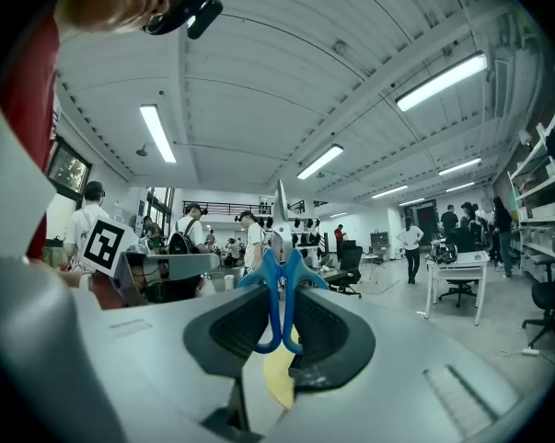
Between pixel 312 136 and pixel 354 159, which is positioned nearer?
pixel 312 136

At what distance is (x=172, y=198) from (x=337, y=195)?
8.27m

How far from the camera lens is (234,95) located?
121.3cm

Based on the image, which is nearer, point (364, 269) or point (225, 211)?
point (364, 269)

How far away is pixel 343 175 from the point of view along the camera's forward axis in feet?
10.54

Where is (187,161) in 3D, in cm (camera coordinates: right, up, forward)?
(-176.9, 115.8, 229.8)

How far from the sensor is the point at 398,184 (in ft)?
10.98

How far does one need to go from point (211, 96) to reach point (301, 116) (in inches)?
46.46

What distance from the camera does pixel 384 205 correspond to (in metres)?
4.16

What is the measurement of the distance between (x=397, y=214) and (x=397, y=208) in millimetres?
255

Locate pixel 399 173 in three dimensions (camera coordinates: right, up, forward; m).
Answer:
(3.262, 1.270, 2.803)

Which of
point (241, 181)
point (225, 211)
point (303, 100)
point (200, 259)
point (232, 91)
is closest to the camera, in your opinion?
point (200, 259)

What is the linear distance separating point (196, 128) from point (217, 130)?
0.32 meters

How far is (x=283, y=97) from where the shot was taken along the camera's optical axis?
1297 mm

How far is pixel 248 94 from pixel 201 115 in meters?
0.72

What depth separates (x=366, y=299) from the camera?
201.5 centimetres

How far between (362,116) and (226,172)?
2.92 m

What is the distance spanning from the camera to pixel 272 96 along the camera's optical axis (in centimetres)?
128.2

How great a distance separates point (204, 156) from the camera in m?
2.39

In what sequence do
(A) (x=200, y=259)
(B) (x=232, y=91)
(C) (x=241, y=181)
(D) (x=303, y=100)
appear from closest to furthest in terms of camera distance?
(A) (x=200, y=259) → (B) (x=232, y=91) → (D) (x=303, y=100) → (C) (x=241, y=181)

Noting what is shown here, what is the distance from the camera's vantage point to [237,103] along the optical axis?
4.395ft

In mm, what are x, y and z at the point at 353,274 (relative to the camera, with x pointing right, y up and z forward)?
(1276, -902, 2065)

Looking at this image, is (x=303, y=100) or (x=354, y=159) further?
(x=354, y=159)
